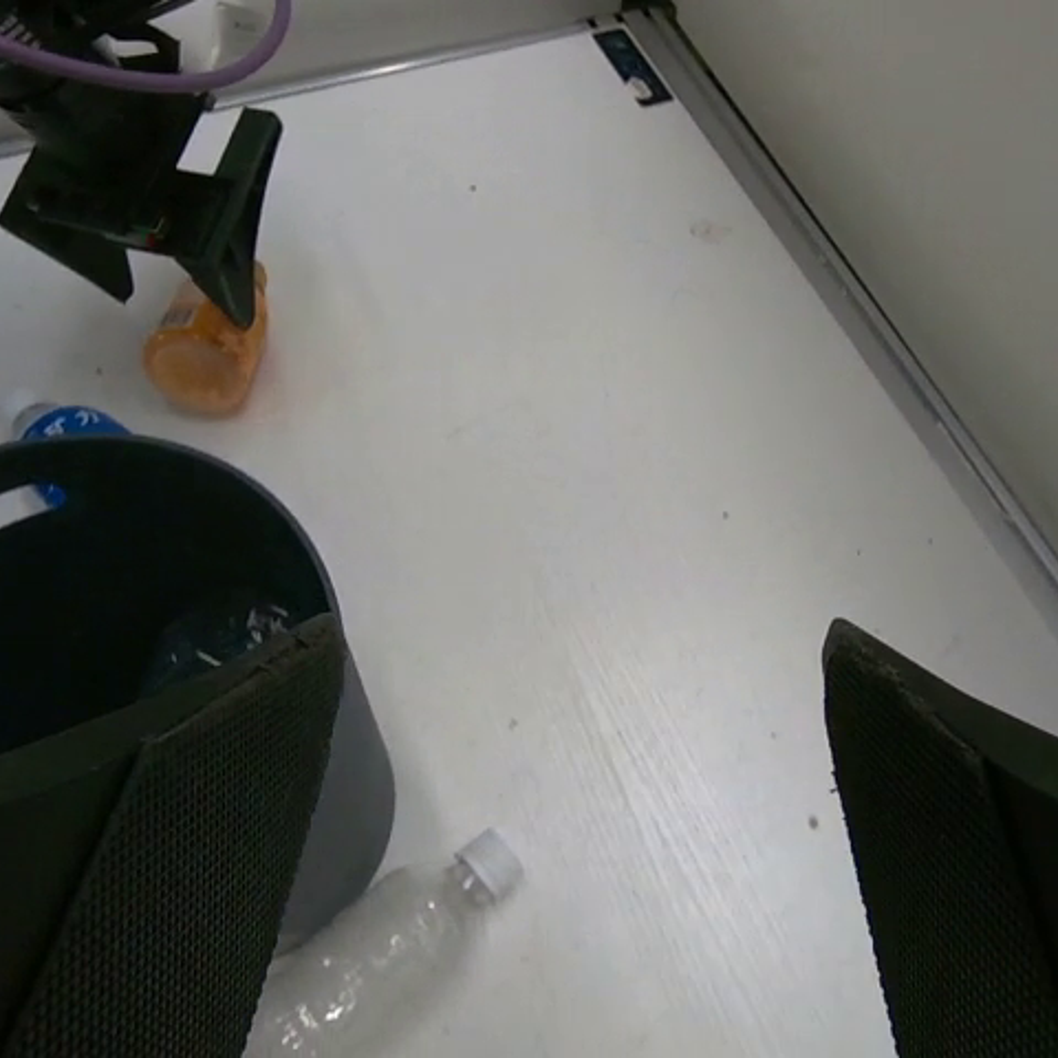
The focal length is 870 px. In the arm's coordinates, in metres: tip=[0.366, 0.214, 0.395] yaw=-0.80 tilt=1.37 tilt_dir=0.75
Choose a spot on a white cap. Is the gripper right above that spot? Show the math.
White cap: at (492, 860)
Spot straight below the gripper: (532, 885)
Gap right in the image ≈ -0.022 m
Gap up in the image ≈ 0.007 m
Image right, in the arm's axes = (cos(yaw), sin(yaw)) = (cos(-0.80), sin(-0.80)) = (0.697, -0.717)
Image up, in the arm's axes = (-sin(yaw), cos(yaw)) = (0.717, 0.697)
Move = gap right · image right + gap up · image up = -0.022 · (0.697, -0.717) + 0.007 · (0.717, 0.697) = (-0.010, 0.021) m
New position = tip + move = (0.366, 0.214) + (-0.010, 0.021) = (0.356, 0.235) m
Distance to move = √((-0.010)² + 0.021²) = 0.023 m
Lined up (within 0.02 m)? 0.023 ≥ 0.02, so no
